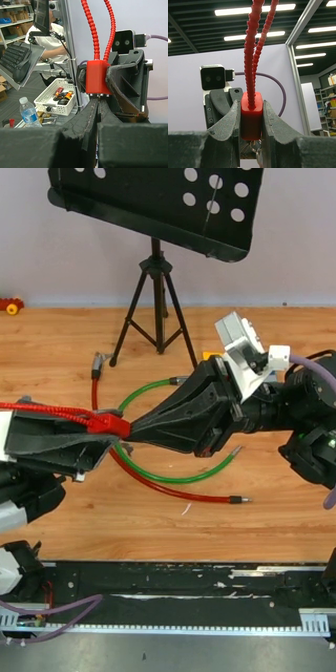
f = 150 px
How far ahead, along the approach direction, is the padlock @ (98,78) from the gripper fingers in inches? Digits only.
0.2
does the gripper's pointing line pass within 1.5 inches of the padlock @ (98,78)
yes
